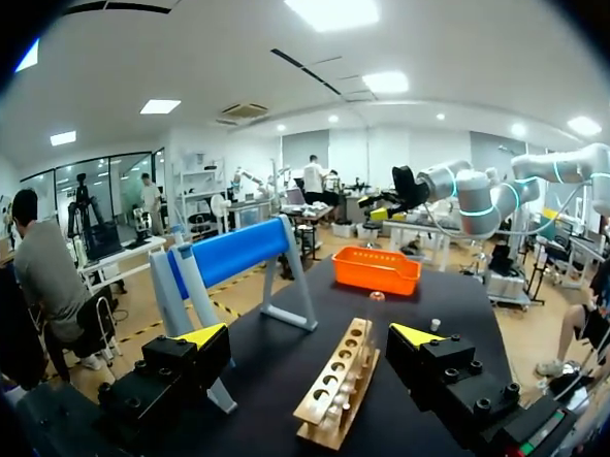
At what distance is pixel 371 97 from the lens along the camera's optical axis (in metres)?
3.263

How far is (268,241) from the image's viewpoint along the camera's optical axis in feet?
1.378

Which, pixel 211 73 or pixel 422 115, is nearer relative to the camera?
pixel 211 73

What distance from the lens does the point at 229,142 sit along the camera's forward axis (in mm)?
4981

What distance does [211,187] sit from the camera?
4.687 m

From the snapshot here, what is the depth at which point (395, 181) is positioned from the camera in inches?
20.92

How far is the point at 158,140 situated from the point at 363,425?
5.935 meters

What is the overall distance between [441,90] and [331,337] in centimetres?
372.4

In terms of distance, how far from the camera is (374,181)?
17.222ft

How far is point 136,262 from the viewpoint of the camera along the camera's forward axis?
3005mm

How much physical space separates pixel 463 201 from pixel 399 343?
21.01 inches

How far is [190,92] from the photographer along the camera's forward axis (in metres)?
2.457

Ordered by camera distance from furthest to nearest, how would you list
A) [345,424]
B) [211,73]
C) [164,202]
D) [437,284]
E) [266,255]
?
[164,202] → [211,73] → [437,284] → [266,255] → [345,424]

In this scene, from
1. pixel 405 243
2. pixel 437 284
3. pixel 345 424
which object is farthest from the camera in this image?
pixel 405 243

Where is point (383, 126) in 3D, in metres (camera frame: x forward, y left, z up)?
(4.793, -1.921, 2.575)

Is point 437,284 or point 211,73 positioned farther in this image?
point 211,73

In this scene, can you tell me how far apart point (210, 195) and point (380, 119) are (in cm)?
420.4

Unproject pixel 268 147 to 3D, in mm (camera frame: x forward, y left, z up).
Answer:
(6118, 1060, 2422)

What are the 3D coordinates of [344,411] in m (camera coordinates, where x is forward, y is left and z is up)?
(0.212, -0.052, -0.240)

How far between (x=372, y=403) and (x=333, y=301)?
35.4cm

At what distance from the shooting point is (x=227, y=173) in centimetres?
502.3

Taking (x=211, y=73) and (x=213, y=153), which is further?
(x=213, y=153)

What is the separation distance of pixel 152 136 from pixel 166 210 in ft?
6.308
